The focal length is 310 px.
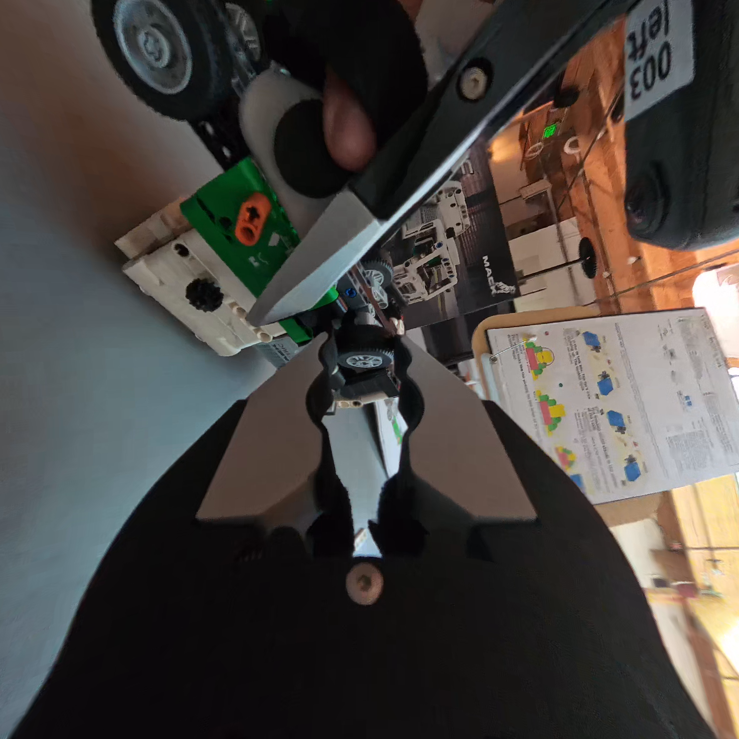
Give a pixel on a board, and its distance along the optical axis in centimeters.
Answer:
[620, 400], 49.5 centimeters

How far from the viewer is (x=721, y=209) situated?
9.8 cm

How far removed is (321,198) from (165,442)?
0.405 feet

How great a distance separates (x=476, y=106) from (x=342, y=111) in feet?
0.116

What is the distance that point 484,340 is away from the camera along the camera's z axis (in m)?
0.496

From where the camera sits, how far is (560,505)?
6.5 centimetres

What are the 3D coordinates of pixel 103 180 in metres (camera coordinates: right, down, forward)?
(-0.122, -0.086, 0.142)

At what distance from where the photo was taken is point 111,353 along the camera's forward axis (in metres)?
0.129

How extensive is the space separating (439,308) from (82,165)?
0.401 m

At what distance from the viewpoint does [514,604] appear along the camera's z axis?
0.047 m

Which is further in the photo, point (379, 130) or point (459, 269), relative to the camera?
point (459, 269)

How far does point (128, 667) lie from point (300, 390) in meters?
0.066

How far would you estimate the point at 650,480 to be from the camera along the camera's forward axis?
0.471 meters

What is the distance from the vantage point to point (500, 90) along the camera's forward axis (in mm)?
72

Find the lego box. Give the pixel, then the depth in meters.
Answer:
[448, 248], 0.443 meters

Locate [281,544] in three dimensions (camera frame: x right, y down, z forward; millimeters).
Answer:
(-16, 33, 58)

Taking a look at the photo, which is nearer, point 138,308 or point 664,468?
point 138,308

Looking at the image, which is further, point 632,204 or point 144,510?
point 632,204

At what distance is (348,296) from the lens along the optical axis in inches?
5.85
